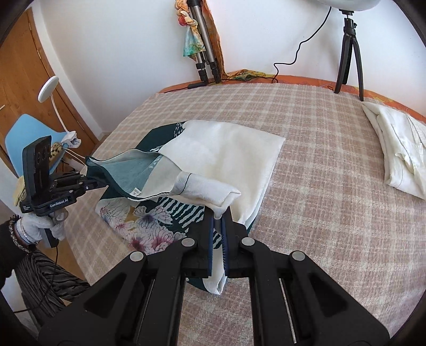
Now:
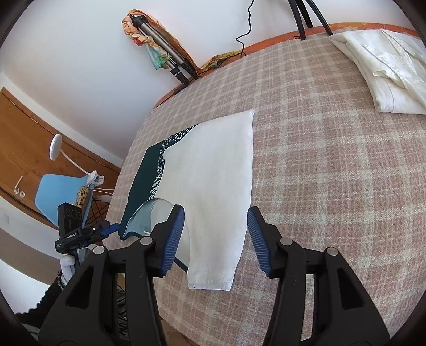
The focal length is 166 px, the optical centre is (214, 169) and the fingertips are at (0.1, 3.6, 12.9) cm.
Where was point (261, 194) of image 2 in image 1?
[276, 227]
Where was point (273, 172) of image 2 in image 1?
[291, 209]
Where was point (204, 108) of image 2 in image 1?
[223, 116]
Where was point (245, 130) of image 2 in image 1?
[271, 157]
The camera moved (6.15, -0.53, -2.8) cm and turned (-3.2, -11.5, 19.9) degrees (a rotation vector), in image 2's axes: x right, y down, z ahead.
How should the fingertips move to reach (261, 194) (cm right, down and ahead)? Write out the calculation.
Match in image 1: (276, 227)
Lens distortion: too large to triangulate
Estimated depth ~ 17.4 cm
Right of the camera ~ 5.2 cm
Down from the camera ~ 2.7 cm
From the fingertips = (right, down, depth) - fingertips = (5.2, 2.7, 17.4) - (0.1, 3.6, 12.9) = (5.1, -0.9, 4.5) cm
Between the fingers? no
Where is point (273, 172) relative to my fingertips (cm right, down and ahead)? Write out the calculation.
Match in image 1: (291, 209)
Lens distortion: too large to triangulate
Estimated depth ~ 17.6 cm
Right of the camera ~ 6.6 cm
Down from the camera ~ 0.3 cm
From the fingertips = (right, down, depth) - fingertips = (6.6, 0.3, 17.6) - (0.1, 3.6, 12.9) = (6.5, -3.3, 4.7) cm
Between the fingers? no
